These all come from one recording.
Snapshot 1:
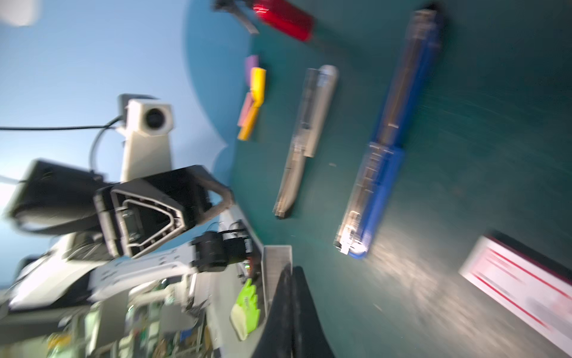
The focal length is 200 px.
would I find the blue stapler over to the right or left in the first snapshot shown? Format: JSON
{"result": "right"}
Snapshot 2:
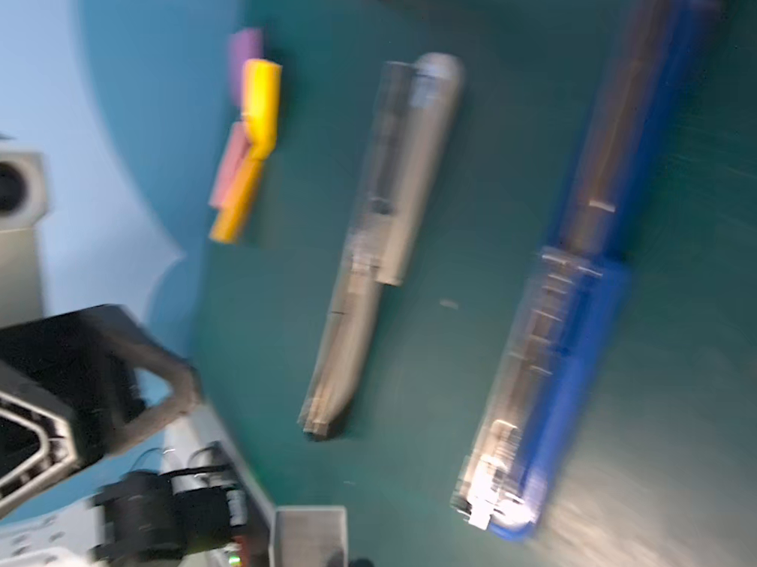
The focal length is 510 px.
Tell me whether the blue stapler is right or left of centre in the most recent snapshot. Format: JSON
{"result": "right"}
